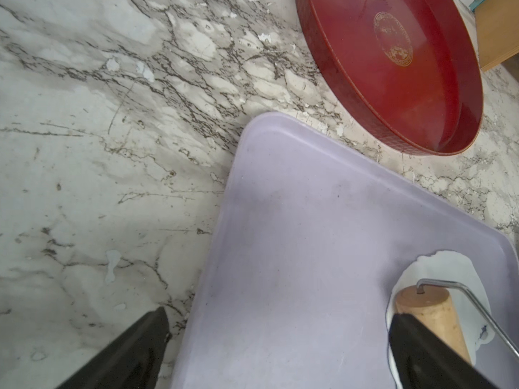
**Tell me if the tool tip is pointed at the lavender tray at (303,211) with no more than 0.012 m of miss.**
No

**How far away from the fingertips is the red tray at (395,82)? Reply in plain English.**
The gap is 0.287 m.

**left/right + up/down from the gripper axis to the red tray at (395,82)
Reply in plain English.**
The in-plane displacement from the gripper axis to the red tray at (395,82) amounts to 0.139 m to the right and 0.065 m up.

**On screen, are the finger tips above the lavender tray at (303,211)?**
No.

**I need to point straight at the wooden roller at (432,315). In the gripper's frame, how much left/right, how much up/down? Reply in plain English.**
Move 0.112 m to the right and 0.067 m down.

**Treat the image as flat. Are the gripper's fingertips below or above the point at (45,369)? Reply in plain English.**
In the image, the gripper's fingertips are above the point at (45,369).

